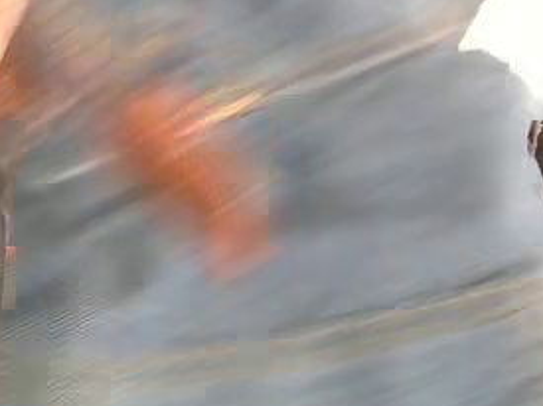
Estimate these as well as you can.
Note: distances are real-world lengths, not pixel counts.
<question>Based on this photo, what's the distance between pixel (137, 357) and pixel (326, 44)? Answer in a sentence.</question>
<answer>A straight line from pixel (137, 357) to pixel (326, 44) would be 13.5 cm long.</answer>
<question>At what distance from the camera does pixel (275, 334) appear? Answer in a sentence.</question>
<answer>The camera is separated from pixel (275, 334) by 22.3 cm.</answer>
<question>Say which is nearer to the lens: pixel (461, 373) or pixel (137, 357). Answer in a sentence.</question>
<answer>Of pixel (461, 373) and pixel (137, 357), the camera is closer to pixel (137, 357).</answer>
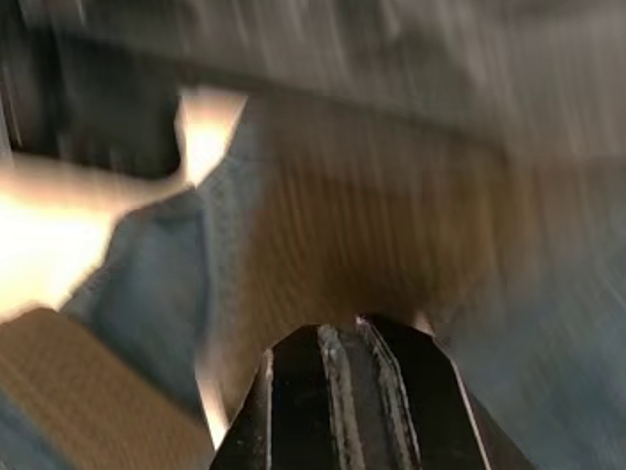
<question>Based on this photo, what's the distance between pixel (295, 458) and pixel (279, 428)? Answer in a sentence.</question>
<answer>A straight line from pixel (295, 458) to pixel (279, 428) would be 0.4 cm long.</answer>
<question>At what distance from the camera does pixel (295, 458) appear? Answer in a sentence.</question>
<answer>The camera is separated from pixel (295, 458) by 6.2 cm.</answer>
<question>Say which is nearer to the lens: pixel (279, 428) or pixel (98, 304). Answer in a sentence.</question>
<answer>Of pixel (279, 428) and pixel (98, 304), the camera is closer to pixel (279, 428).</answer>
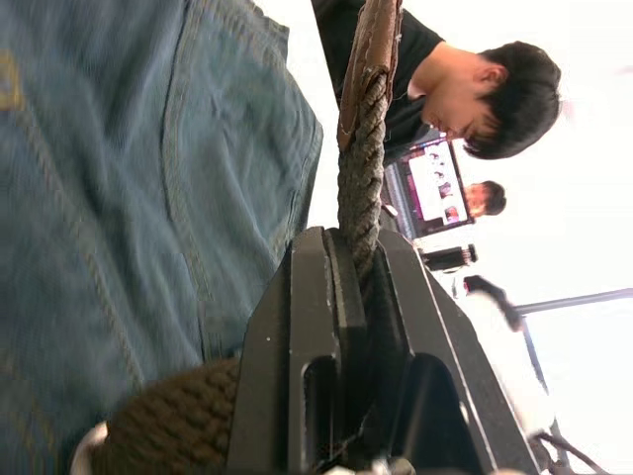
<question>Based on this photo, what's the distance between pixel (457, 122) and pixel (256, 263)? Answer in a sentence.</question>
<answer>A straight line from pixel (457, 122) to pixel (256, 263) would be 80.2 cm long.</answer>
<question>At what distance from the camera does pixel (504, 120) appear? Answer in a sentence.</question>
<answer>The camera is separated from pixel (504, 120) by 82.8 cm.</answer>
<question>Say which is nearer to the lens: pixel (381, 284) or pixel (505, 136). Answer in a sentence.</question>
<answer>Of pixel (381, 284) and pixel (505, 136), the camera is closer to pixel (381, 284).</answer>
